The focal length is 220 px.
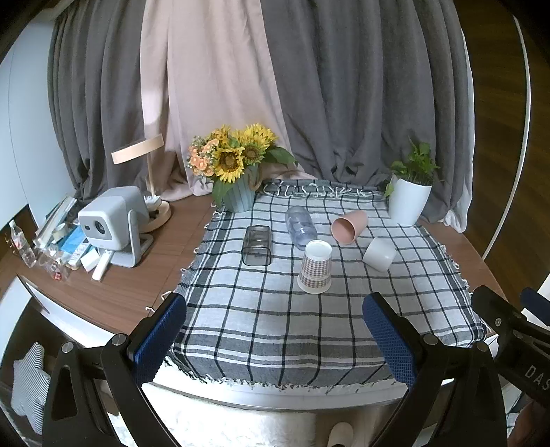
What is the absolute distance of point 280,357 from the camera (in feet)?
0.99

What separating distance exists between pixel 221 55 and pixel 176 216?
0.57 meters

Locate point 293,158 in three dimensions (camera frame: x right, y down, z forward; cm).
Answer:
(5.8, -21.1, 67.5)

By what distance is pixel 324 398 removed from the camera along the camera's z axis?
41.8 centimetres

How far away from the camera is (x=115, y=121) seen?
585 mm

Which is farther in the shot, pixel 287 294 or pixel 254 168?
pixel 254 168

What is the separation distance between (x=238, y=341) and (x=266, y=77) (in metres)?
0.75

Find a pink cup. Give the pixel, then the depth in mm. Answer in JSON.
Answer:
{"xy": [350, 227], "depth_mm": 549}

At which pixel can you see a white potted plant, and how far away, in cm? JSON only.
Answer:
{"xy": [410, 202], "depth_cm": 55.6}

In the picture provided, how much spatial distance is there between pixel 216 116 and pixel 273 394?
839mm

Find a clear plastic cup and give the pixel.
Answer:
(300, 227)

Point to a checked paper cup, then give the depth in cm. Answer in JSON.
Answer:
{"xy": [315, 267], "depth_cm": 38.6}

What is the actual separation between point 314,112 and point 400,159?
0.36 meters

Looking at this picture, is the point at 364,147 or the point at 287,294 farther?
the point at 364,147

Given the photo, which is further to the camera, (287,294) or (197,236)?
(197,236)

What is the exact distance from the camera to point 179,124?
24.81 inches

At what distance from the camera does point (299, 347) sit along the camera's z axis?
0.32 metres

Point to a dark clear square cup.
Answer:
[256,245]

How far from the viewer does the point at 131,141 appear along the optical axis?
676mm

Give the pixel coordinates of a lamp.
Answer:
[151,191]

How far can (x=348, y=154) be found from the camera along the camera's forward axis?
2.279 feet

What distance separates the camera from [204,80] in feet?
1.80

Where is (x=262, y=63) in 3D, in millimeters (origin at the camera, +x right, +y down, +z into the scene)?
(-41, -531, 568)
